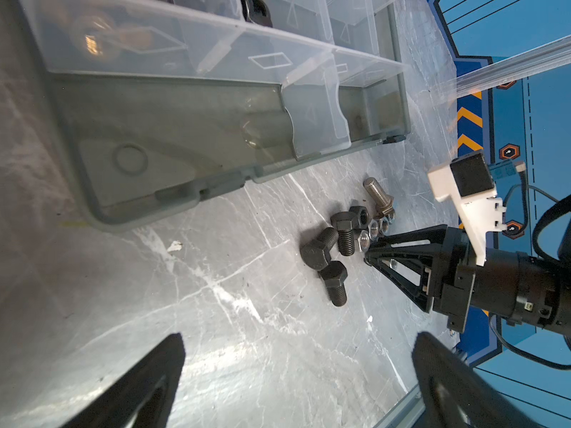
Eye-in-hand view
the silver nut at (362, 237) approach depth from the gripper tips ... 170 mm.
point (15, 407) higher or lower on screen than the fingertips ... Lower.
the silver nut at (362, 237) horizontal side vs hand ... Right.
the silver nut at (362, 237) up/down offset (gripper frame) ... Down 62 mm.
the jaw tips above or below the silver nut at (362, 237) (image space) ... Below.
